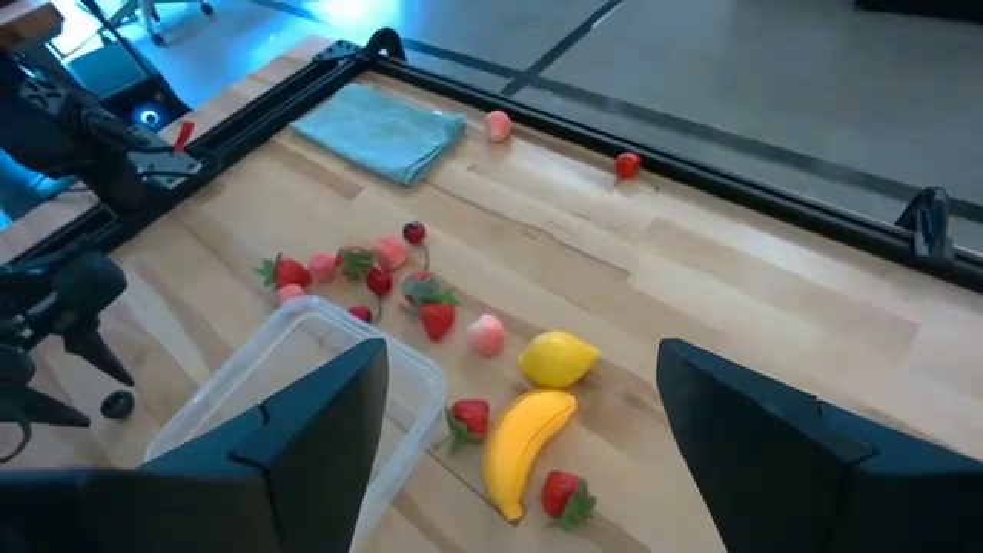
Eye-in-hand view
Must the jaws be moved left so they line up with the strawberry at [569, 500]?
no
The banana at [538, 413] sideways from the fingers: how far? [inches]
About 1.0 in right.
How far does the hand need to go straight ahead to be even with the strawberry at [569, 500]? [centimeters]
15.9 cm in the pointing direction.
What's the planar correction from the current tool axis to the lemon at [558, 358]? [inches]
Move the gripper 1.6 in right and 5.4 in down.
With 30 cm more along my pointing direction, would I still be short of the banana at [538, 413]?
no
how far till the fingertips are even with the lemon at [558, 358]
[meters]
That'd be 0.241 m.
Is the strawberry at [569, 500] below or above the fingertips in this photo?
In the photo, the strawberry at [569, 500] is below the fingertips.
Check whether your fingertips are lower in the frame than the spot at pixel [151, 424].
No.
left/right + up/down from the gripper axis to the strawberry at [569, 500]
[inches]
Move 1.6 in right and 7.7 in down.
